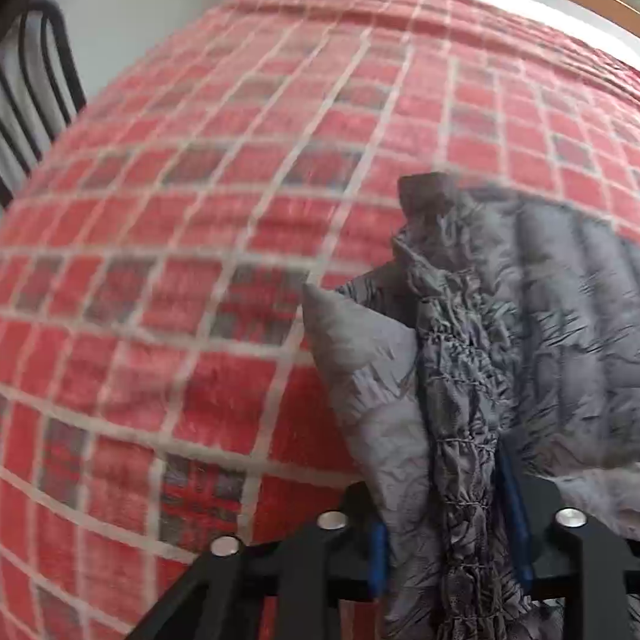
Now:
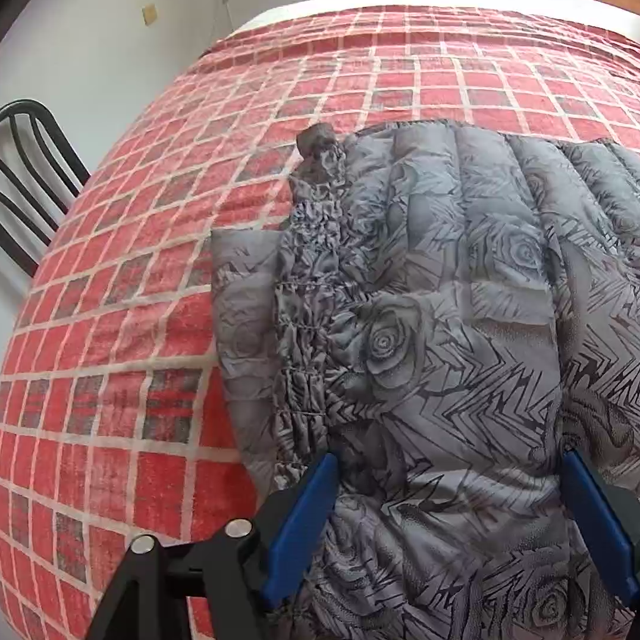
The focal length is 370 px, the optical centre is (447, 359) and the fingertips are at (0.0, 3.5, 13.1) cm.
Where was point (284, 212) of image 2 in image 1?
[354, 262]
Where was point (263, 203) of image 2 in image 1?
[323, 234]
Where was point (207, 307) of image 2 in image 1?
[251, 385]
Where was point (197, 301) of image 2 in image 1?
[232, 368]
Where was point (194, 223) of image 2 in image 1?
[219, 232]
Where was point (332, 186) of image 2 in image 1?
[466, 285]
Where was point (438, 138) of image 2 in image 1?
[567, 241]
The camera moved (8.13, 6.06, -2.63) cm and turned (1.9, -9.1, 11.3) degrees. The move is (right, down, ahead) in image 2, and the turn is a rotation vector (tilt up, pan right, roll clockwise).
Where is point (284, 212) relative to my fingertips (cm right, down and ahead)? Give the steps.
Same point in image 1: (354, 262)
Lens distortion: too large to triangulate
Depth by eye ≈ 21.5 cm
Right of the camera ≈ -10.9 cm
Down from the camera ≈ -9.8 cm
Offset = (right, down, depth) − fingertips = (-10.9, -9.8, 21.5) − (0.0, 3.5, 13.1) = (-10.9, -13.3, 8.4) cm
If I closed now, would that point be between the fingertips? no
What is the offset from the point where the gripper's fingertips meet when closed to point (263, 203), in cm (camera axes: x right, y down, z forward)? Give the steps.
Same point in image 1: (323, 234)
Lens distortion: too large to triangulate
Depth by eye ≈ 22.0 cm
Right of the camera ≈ -13.0 cm
Down from the camera ≈ -10.9 cm
Offset = (right, down, depth) − fingertips = (-13.0, -10.9, 22.0) − (0.0, 3.5, 13.1) = (-13.0, -14.4, 8.9) cm
If I closed now, would that point be between the fingertips? no
